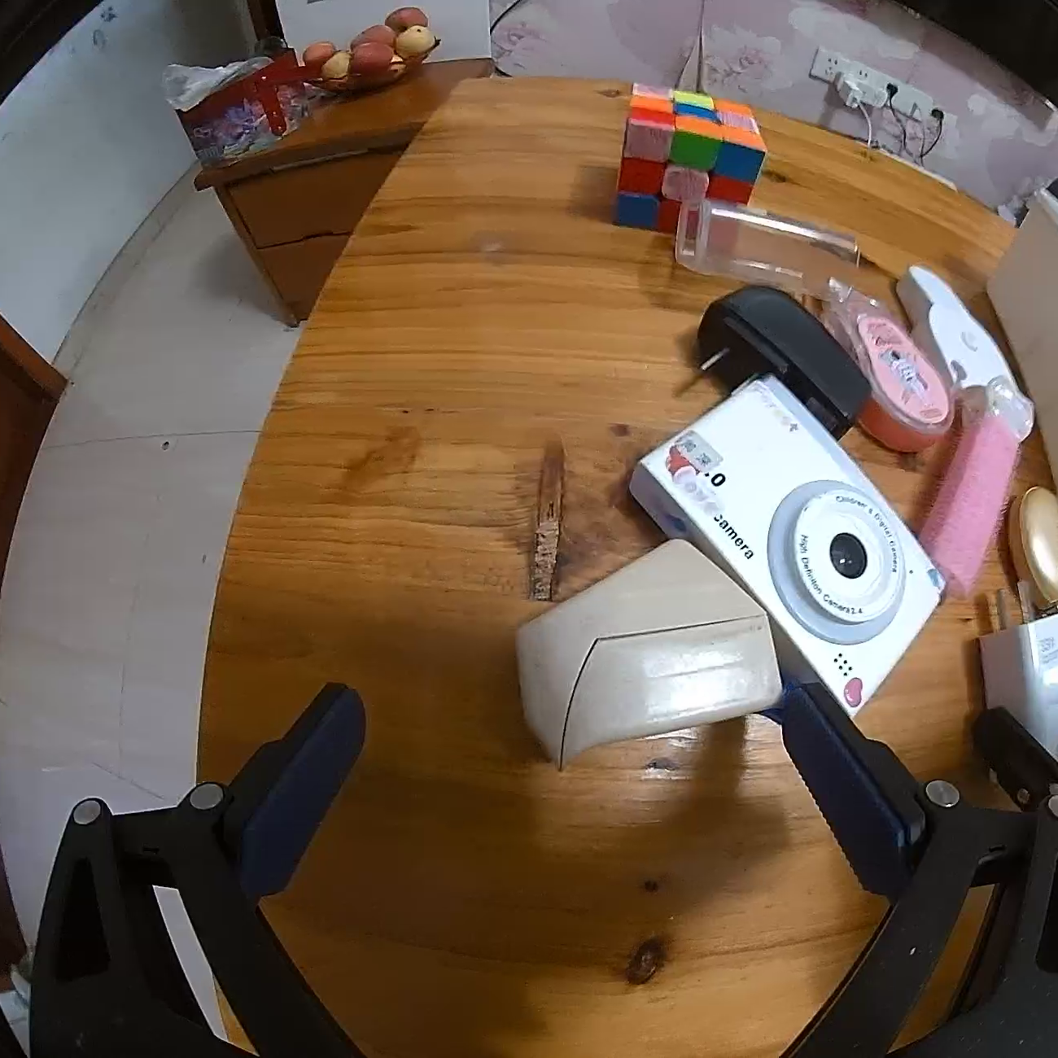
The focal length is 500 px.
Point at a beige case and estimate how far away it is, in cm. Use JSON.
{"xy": [659, 648], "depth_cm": 10.6}
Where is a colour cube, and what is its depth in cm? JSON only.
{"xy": [691, 145], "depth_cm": 13.9}
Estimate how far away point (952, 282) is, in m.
0.199
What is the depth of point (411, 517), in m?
0.138
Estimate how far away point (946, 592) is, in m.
0.123
